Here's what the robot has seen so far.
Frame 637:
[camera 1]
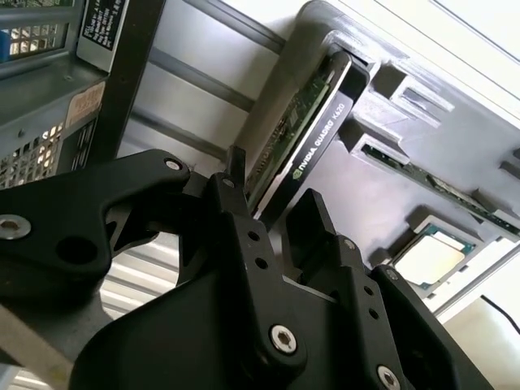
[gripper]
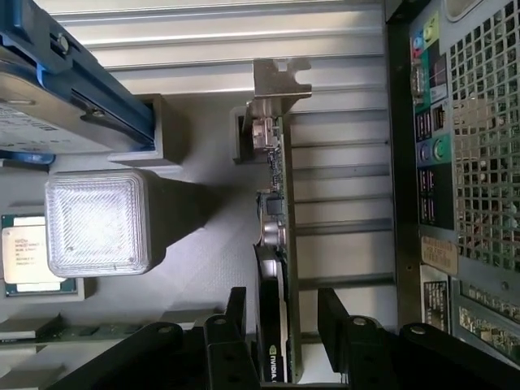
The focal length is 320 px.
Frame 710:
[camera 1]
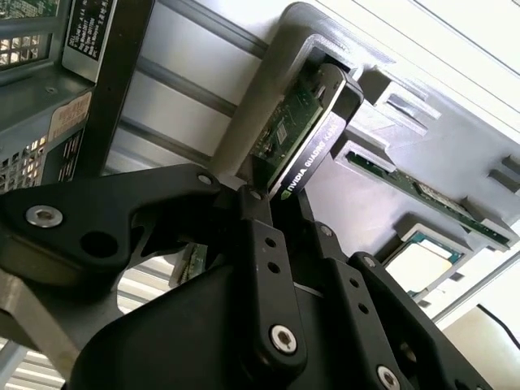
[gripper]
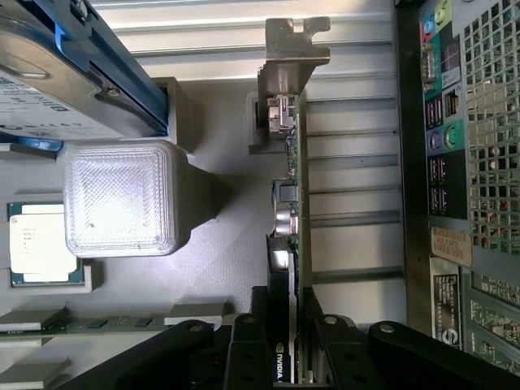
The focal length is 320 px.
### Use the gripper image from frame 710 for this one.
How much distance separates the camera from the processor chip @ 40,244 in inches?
Approximately 7.9in.

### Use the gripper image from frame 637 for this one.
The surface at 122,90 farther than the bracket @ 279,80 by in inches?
That's about 1.6in.

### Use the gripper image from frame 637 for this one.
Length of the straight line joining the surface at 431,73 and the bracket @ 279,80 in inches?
Around 5.0in.

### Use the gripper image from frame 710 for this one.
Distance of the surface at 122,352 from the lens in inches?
About 3.6in from the camera.

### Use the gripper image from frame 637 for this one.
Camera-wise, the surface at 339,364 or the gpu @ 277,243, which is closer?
The surface at 339,364 sits closer.

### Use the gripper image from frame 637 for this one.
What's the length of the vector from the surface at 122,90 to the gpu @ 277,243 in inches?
Roughly 3.9in in a straight line.

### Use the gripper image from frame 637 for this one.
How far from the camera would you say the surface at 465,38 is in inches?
Approximately 6.1in.

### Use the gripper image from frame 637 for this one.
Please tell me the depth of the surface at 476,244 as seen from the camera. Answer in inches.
6.1in.

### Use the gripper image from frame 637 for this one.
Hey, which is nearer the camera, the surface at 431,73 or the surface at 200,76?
The surface at 431,73, by the look of it.

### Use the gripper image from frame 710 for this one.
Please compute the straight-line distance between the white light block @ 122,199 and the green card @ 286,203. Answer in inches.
Estimated: 3.3in.

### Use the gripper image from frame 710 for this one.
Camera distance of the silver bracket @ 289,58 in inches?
I'd say 4.9in.

